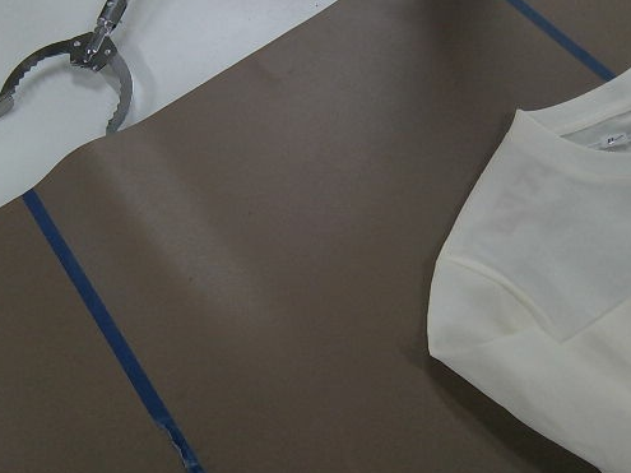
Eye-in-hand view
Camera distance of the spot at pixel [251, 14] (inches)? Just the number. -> 24.5
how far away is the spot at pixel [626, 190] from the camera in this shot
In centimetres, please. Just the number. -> 41.0
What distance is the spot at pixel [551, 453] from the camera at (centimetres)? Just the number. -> 34.5
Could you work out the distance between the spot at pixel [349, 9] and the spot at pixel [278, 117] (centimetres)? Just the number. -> 11.8
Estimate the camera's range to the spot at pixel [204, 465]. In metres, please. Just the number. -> 0.347
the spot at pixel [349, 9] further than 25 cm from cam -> yes
